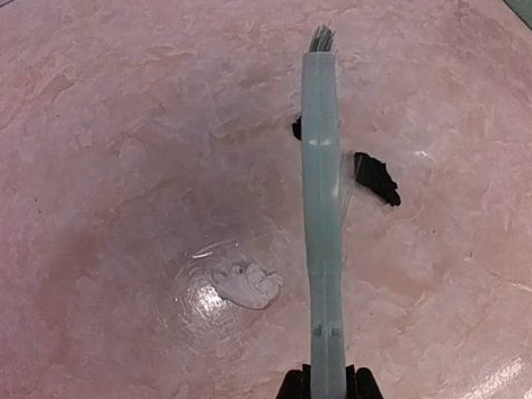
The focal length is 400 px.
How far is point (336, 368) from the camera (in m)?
0.084
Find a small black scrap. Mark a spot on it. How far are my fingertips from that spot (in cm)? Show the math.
Where the fingertips would meet: pixel (327, 384), depth ≈ 9.4 cm
Small black scrap: pixel (372, 176), depth ≈ 33.0 cm
Ahead = object depth − fingertip depth = 33.0 − 9.4 = 23.6 cm
Right of the fingertips ≈ 4.0 cm
Down from the fingertips ≈ -6.0 cm
Distance = √(ahead² + right² + down²) = √(23.6² + 4.0² + (-6.0)²) = 24.7 cm
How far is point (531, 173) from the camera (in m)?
0.358
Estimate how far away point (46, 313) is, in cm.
24.8
